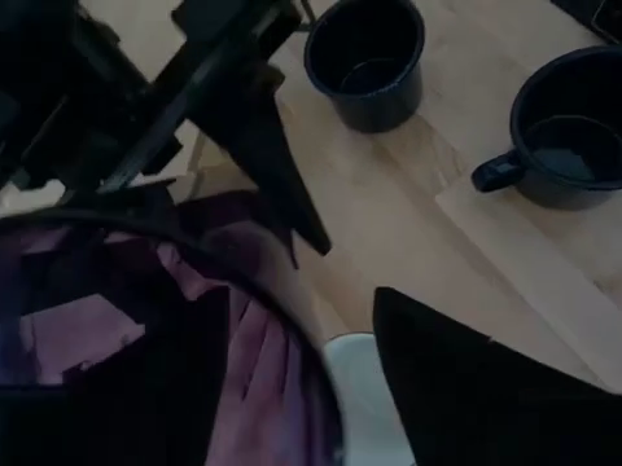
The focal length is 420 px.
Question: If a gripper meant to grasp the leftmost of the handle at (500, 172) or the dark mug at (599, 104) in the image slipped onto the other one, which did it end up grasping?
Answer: The dark mug.

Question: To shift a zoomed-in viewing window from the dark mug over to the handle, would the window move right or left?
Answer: Left.

